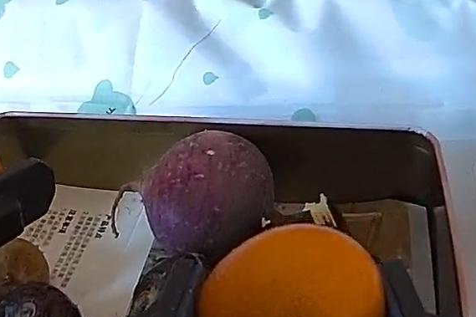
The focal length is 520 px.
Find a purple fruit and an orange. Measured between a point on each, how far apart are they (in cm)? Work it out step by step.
Purple fruit: at (205, 193), depth ≈ 17.0 cm
Orange: at (294, 303), depth ≈ 9.5 cm
Gap across the image ≈ 3.1 cm
Depth gap = 17.0 − 9.5 = 7.5 cm
Distance = √(gap across the image² + depth gap²) = √(3.1² + 7.5²) = 8.1 cm
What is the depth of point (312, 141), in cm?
20.2
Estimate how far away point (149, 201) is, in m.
0.18
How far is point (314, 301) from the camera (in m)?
0.10
